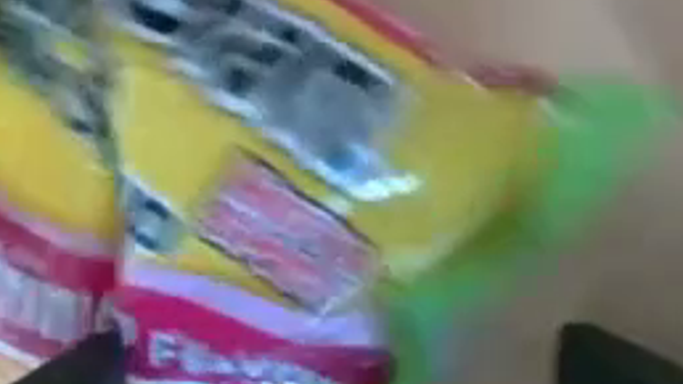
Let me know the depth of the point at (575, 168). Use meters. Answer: 0.101
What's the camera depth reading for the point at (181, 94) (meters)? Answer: 0.092
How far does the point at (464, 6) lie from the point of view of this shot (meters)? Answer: 0.112
